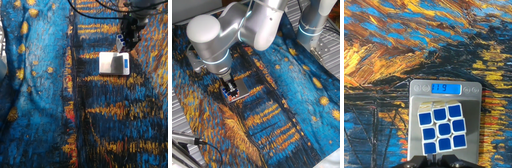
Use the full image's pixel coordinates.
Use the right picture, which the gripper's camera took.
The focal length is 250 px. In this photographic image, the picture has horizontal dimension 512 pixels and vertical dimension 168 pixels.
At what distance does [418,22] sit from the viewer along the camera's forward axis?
1.221 ft

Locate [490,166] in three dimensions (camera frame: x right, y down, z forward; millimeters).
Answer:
(96, 127, 388)

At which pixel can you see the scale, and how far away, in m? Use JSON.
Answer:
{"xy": [474, 129], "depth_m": 0.373}

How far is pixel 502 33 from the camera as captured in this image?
0.373 m

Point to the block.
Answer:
[441,129]

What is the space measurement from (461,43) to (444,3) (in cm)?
6.1

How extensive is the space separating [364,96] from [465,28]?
0.585 ft

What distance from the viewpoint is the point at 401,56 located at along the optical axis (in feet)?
1.230

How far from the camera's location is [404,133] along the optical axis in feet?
1.256

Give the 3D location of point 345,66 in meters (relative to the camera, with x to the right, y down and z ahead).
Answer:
(-0.119, -0.025, 0.375)

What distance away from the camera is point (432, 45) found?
375mm

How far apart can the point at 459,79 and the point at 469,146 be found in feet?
0.334

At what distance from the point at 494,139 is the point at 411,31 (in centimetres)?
20.4

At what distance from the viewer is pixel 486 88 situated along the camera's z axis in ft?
1.244

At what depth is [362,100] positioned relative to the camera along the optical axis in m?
0.379

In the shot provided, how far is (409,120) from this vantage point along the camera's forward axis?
370mm
